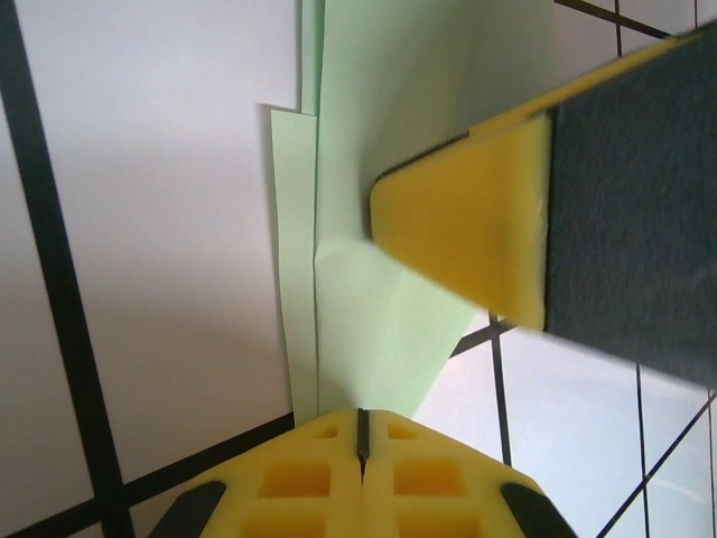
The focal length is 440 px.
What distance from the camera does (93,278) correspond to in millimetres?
66

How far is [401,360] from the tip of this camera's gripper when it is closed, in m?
0.020

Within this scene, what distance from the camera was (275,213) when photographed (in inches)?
3.32

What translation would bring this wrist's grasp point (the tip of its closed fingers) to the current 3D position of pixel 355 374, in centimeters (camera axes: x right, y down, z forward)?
(-0.2, -1.2, 0.3)

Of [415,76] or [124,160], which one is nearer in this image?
[124,160]

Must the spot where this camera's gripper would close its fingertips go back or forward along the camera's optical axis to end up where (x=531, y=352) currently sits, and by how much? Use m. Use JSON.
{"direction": "forward", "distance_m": 0.046}

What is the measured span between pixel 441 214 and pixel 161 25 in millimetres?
56

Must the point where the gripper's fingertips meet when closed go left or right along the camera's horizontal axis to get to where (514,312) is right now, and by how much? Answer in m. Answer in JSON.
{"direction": "right", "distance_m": 0.025}

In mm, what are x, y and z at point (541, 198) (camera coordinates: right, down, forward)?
(28, -11, 67)

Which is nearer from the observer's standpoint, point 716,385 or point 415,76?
point 716,385

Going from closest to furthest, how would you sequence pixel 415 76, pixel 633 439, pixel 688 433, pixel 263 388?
pixel 263 388 < pixel 415 76 < pixel 633 439 < pixel 688 433

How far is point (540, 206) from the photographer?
2.65 inches

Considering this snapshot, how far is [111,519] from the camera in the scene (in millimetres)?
68

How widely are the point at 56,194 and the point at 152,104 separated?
0.80 inches

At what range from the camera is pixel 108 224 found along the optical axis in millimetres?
67

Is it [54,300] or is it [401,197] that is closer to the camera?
[54,300]

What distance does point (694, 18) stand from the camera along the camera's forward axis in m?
0.229

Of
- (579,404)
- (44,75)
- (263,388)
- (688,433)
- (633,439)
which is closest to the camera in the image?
(44,75)

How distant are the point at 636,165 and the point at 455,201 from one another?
2.7 centimetres

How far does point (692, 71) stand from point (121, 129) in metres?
0.082

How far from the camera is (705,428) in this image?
25.7cm

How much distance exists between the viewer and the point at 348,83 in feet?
0.310

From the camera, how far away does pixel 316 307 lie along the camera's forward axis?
3.57 inches

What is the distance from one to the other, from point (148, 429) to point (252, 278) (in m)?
0.030

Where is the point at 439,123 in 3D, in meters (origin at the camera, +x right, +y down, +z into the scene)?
(0.021, -0.037, 0.112)

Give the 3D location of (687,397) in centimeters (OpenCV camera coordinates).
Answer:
(17.8, 6.7, 23.5)
